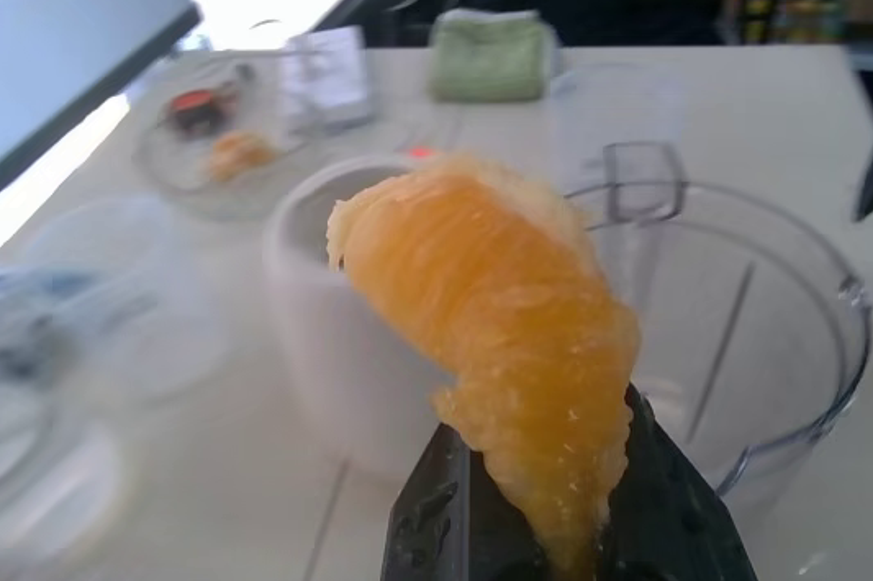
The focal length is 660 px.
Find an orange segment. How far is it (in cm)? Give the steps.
Position in the image: (469, 256)
Edge pixels: (463, 435), (638, 342)
Size in the image = sqrt((638 - 463)^2 + (435 - 342)^2) = 198 px
Actual size: about 2.1 cm
Distance = focal length * actual size / size in the image = 660 * 2.1 / 198 = 7.0 cm
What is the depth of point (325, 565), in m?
0.353
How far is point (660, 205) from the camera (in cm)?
26.8
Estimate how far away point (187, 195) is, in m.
0.580
